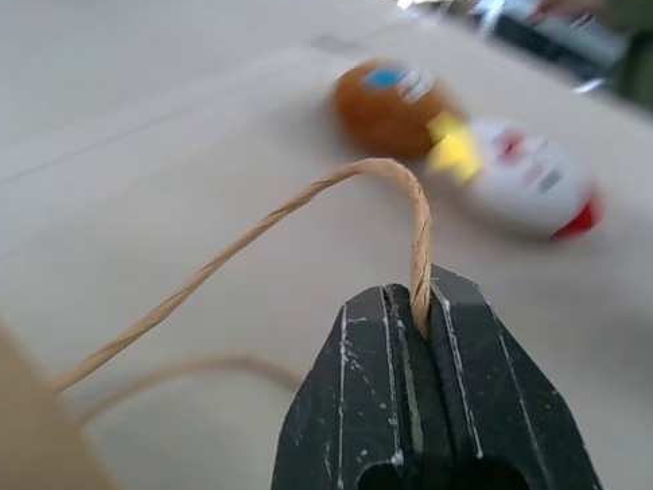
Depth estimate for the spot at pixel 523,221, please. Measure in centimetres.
~32.6 cm
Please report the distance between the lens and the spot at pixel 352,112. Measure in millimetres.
~343 mm
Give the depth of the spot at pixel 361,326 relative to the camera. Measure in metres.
~0.074 m
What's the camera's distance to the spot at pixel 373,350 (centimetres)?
~6.9 cm
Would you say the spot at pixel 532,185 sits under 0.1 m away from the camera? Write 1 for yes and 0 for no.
0
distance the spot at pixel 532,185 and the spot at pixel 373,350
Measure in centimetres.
~28.2 cm
